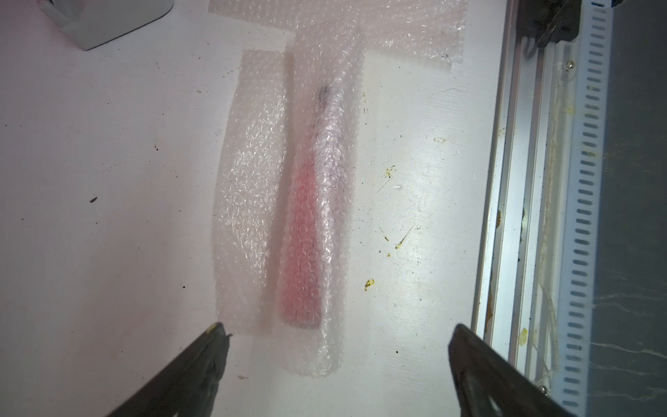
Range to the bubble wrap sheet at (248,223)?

10.0 inches.

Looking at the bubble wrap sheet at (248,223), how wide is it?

2.7 inches.

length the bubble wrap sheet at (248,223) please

11.7 inches.

